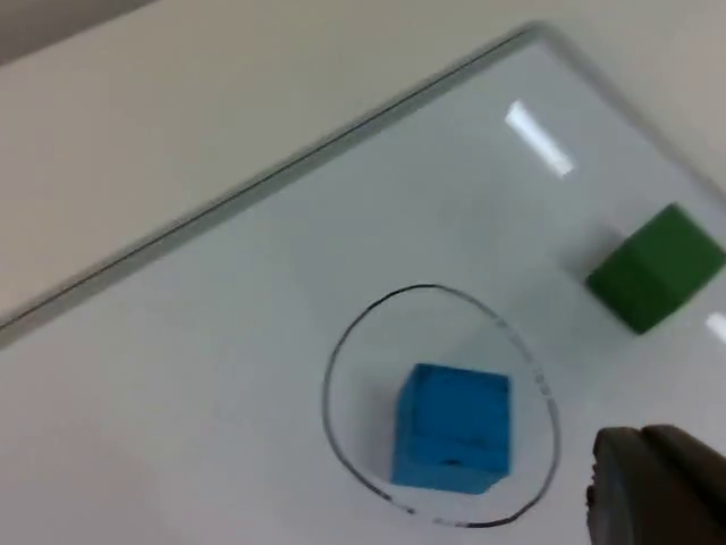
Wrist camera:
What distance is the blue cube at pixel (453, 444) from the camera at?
32.7 cm
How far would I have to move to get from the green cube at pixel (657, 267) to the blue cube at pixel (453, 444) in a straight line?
16.5 cm
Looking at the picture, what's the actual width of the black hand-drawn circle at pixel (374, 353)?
14.0 cm
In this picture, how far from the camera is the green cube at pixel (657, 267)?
39.7 cm
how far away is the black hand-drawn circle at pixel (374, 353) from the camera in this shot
39.9 cm
